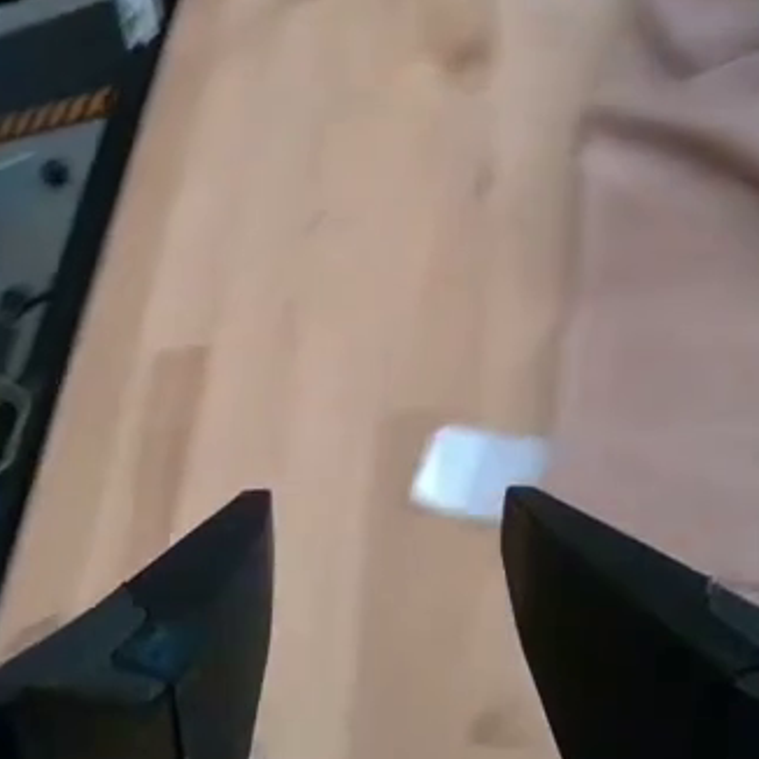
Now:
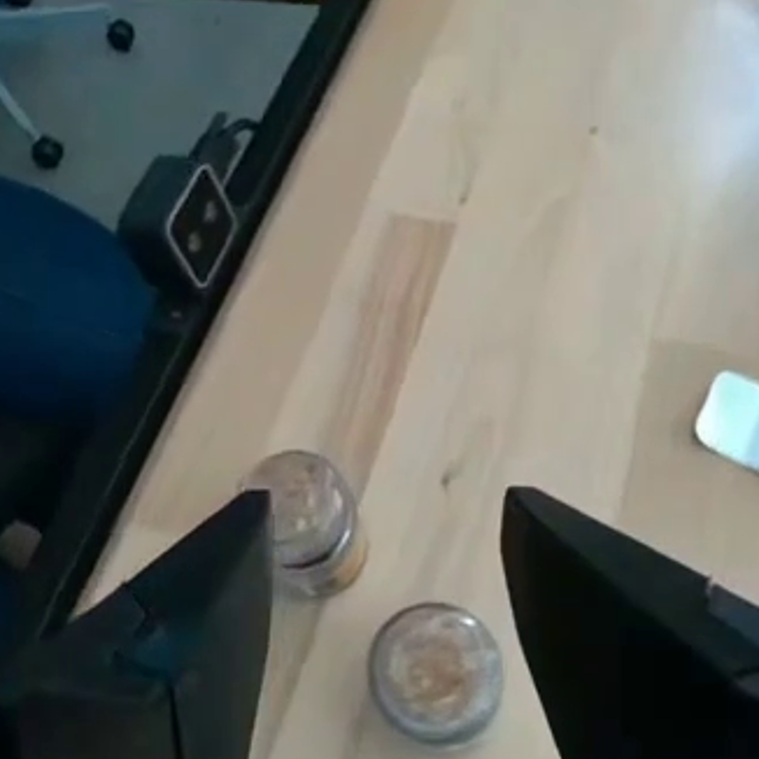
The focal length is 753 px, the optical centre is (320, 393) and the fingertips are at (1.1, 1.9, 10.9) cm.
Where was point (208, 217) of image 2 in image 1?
out of view
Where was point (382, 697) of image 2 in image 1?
out of view
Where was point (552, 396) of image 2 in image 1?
[300, 492]
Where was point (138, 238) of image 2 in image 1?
out of view
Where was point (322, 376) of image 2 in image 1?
[115, 516]
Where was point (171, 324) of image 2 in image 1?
out of view
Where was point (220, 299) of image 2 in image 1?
[31, 466]
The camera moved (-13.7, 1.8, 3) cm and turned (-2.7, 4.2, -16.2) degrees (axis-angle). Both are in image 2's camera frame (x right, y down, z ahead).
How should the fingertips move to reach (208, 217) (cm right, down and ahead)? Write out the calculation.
Match in image 1: out of view, so can't triangulate
Depth by eye ≈ 33.6 cm
Right of the camera = (x - centre x) × depth / focal length = (208 - 320) × 33.6 / 753 = -5.0 cm
Down from the camera = (y - centre y) × depth / focal length = (217 - 393) × 33.6 / 753 = -7.9 cm
Offset = (right, down, depth) - fingertips = (-5.0, -7.9, 33.6) - (1.1, 1.9, 10.9) = (-6.1, -9.8, 22.7) cm
Would the fingertips close on that exact spot? no
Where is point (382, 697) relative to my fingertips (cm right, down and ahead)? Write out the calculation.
Match in image 1: out of view, so can't triangulate
Depth by eye ≈ 21.0 cm
Right of the camera = (x - centre x) × depth / focal length = (382 - 320) × 21.0 / 753 = 1.7 cm
Down from the camera = (y - centre y) × depth / focal length = (697 - 393) × 21.0 / 753 = 8.5 cm
Offset = (right, down, depth) - fingertips = (1.7, 8.5, 21.0) - (1.1, 1.9, 10.9) = (0.6, 6.6, 10.1) cm
Would the fingertips close on that exact spot? no
